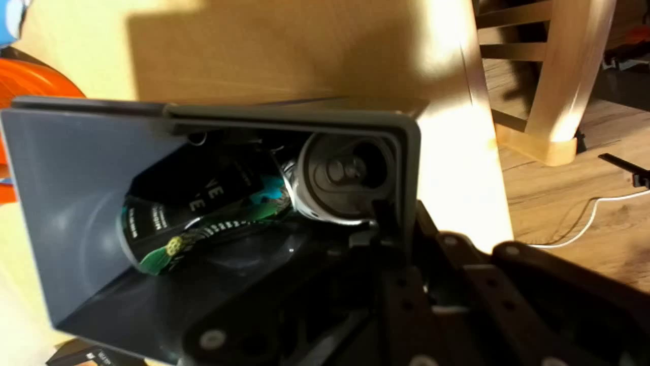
From where this photo was taken, how far away is the light wooden chair at (569,76)? Answer: about 0.393 m
Judging from the image, how far is pixel (489,296) from the light wooden chair at (569,76)? Answer: about 0.396 m
How far does pixel (110,138) lie from the point of view of this shot? Answer: about 0.246 m
Please compute the straight-line distance between pixel (328,39) and pixel (99,78). Answer: about 0.344 m
